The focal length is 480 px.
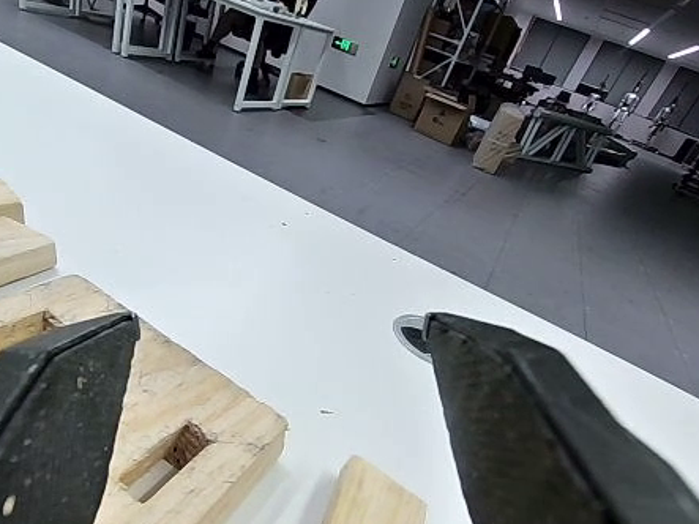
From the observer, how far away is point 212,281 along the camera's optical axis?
320 mm

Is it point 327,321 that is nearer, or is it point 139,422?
point 139,422

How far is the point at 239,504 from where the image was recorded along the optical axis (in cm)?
17.7

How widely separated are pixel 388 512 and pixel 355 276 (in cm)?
23.3

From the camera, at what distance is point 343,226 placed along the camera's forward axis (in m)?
0.483

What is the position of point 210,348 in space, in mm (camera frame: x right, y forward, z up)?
(-79, 262, -49)

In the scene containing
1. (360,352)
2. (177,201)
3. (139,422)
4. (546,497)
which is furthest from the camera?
(177,201)

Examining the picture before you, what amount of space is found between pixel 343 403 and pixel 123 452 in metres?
0.131

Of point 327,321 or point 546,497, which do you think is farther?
point 327,321

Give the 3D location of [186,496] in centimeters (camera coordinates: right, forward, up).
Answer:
(-5.5, 15.3, -8.0)

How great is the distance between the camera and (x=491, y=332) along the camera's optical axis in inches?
3.38

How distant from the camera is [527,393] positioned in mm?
67

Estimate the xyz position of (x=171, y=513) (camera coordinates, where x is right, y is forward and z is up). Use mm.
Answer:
(-58, 146, -83)

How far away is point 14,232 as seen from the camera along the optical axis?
0.251 m

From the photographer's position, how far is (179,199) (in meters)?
0.411

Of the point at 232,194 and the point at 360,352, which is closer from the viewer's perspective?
the point at 360,352

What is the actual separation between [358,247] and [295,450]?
0.258 meters

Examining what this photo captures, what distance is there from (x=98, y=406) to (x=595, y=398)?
3.02 inches

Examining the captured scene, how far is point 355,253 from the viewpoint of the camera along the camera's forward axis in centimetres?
44.3

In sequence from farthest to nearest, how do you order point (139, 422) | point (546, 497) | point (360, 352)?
1. point (360, 352)
2. point (139, 422)
3. point (546, 497)

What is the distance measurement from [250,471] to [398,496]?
0.063 meters

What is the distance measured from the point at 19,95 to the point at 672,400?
0.674 meters

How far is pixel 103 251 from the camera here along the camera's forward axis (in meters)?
0.304
